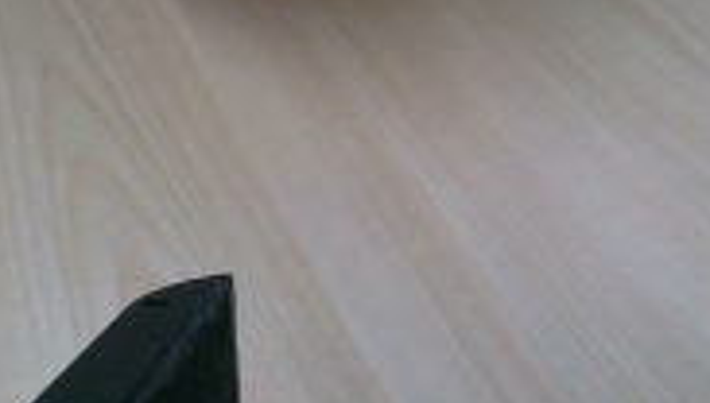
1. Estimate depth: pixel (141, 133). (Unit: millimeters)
Looks like 225 millimeters.
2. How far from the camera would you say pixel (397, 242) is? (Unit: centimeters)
Depth: 19.0 centimeters.
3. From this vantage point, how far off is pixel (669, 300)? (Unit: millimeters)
171 millimeters.
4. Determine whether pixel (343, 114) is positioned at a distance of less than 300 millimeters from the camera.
yes
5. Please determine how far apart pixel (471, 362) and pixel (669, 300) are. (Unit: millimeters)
44 millimeters or so.
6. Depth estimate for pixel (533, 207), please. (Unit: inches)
I'd say 7.6 inches.
